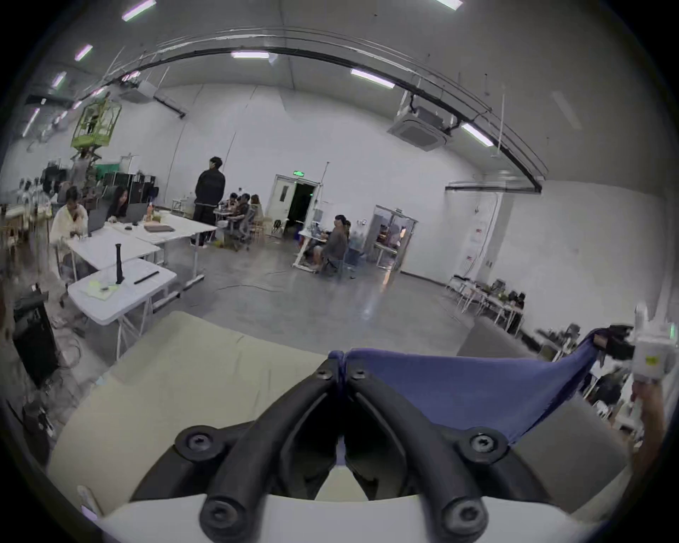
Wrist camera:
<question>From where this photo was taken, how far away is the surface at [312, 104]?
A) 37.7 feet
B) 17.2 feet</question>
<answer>B) 17.2 feet</answer>
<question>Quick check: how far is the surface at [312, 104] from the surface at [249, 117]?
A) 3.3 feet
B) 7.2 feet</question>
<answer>B) 7.2 feet</answer>
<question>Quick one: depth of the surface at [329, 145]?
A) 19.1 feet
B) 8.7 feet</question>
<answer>A) 19.1 feet</answer>
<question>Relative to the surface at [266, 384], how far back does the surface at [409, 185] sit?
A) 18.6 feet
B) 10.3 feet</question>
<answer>A) 18.6 feet</answer>
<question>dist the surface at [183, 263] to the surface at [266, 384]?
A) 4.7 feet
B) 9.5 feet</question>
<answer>B) 9.5 feet</answer>
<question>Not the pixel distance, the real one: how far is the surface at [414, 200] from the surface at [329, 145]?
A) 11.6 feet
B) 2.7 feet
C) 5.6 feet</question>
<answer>A) 11.6 feet</answer>
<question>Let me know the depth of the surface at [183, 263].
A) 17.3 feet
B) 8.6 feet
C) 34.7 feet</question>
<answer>B) 8.6 feet</answer>
